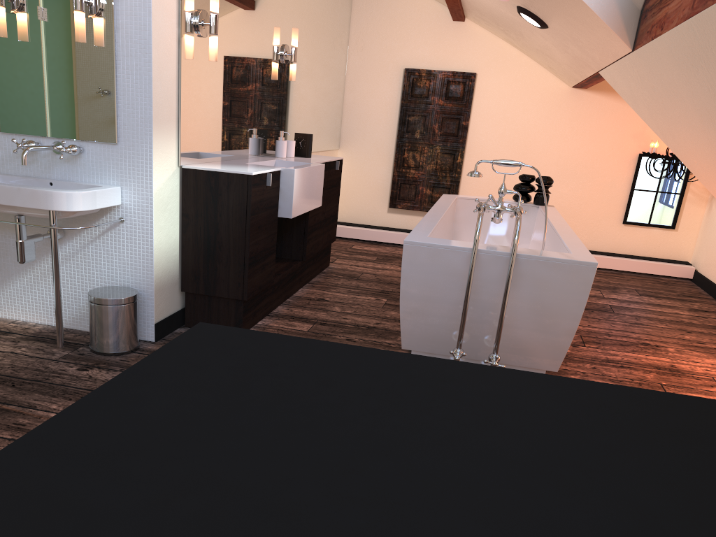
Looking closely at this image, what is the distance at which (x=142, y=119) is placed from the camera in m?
2.74

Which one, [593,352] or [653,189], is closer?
[593,352]

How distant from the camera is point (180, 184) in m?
3.05

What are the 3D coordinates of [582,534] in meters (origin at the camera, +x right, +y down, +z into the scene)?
(0.21, 0.23, 0.59)

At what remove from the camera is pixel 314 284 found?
14.2 ft

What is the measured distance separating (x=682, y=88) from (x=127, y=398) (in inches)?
105

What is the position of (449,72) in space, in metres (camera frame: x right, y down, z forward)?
(0.83, -2.00, 5.62)

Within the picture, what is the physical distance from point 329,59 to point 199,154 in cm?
251

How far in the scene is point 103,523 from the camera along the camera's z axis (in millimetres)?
552

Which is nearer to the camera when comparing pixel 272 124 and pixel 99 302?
pixel 99 302

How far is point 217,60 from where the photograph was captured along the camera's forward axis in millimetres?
3237

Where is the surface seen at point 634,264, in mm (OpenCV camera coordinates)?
(2473, -256, 5542)

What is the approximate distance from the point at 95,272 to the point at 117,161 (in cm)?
56

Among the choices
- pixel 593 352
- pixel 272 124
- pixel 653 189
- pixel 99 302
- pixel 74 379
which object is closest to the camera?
pixel 74 379

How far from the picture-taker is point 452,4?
15.9 ft

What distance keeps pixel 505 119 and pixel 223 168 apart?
136 inches

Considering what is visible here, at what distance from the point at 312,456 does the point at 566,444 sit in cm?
31

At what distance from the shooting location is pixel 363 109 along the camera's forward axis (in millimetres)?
5924

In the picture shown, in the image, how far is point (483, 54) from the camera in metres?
5.59

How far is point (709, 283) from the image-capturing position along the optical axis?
5.08m

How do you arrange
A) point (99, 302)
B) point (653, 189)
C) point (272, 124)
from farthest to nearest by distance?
point (653, 189), point (272, 124), point (99, 302)

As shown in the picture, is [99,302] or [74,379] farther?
[99,302]

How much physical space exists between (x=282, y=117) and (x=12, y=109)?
1859 mm
